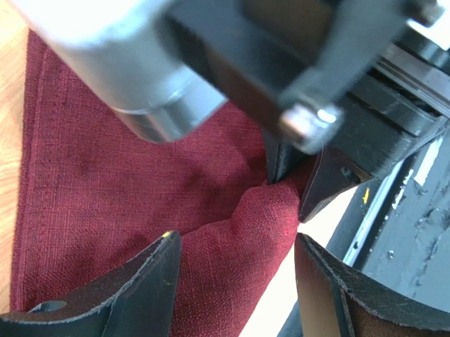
> In this image, is the napkin seen at column 99, row 177 less than 1.7 inches from the tips of the fingers? Yes or no?
no
